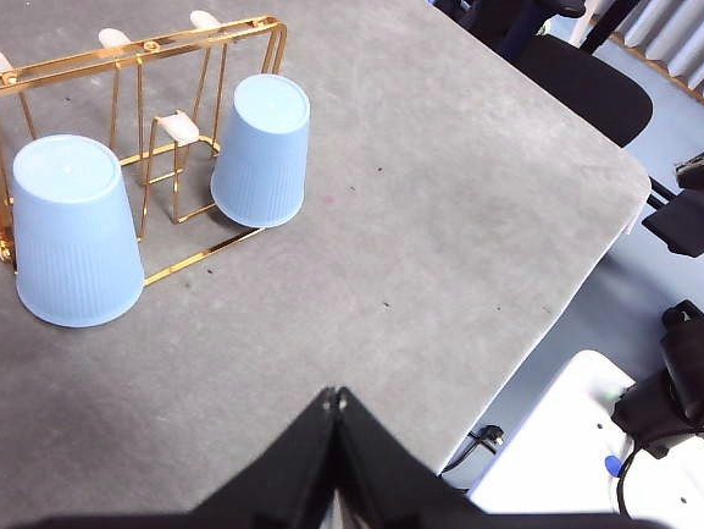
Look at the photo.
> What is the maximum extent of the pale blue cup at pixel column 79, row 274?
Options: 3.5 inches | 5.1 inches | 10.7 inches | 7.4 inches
5.1 inches
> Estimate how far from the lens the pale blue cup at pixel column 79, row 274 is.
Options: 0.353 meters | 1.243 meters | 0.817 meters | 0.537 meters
0.353 meters
